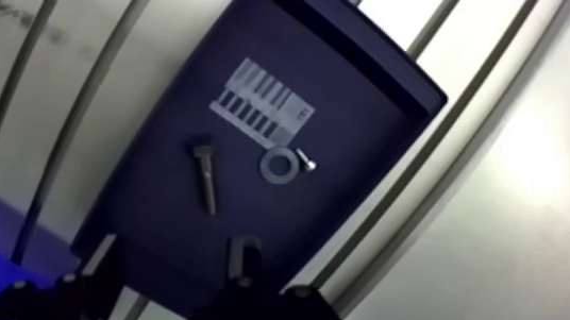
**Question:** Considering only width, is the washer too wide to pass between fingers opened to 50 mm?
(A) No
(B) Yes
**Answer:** A

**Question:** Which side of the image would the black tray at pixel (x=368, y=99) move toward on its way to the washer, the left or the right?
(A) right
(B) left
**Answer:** B

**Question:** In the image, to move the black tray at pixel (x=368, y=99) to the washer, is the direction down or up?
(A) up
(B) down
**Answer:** B

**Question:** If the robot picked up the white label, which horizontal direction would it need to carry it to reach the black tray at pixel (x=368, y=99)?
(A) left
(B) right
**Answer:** B

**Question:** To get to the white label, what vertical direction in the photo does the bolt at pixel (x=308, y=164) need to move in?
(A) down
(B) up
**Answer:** B

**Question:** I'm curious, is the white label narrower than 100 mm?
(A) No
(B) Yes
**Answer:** B

